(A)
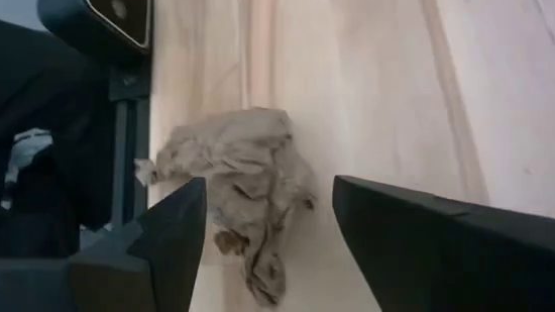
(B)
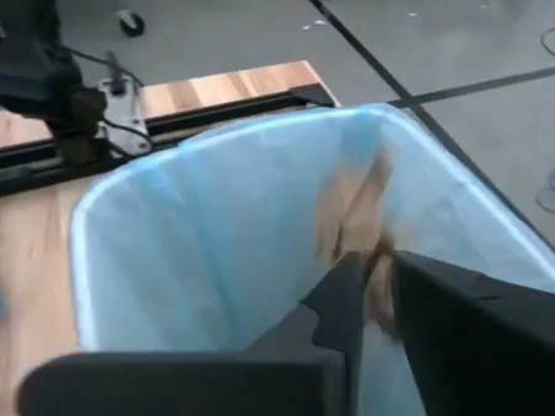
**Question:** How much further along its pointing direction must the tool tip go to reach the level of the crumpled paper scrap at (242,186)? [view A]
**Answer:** Approximately 0.8 cm.

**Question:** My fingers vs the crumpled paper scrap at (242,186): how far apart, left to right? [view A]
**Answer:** 0.9 cm to the left.

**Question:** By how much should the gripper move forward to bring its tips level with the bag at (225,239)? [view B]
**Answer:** Approximately 11.3 cm.

